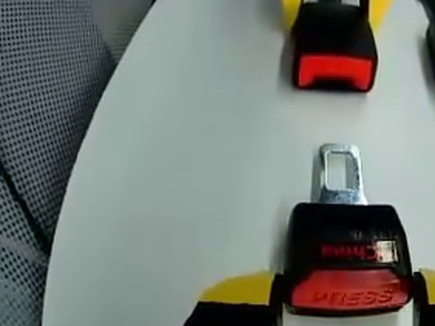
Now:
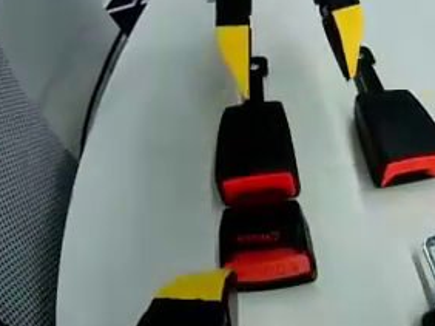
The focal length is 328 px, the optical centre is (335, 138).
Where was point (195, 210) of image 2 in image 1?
[259, 89]
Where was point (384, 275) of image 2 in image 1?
out of view
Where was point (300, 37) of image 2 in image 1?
out of view
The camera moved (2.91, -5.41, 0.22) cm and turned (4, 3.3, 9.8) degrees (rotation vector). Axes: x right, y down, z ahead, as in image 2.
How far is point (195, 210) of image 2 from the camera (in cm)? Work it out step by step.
In image 1: (259, 89)
Lens distortion: too large to triangulate
Depth ≈ 19.6 cm
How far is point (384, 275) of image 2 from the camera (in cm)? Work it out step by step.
In image 1: out of view, so can't triangulate
Depth ≈ 17.7 cm
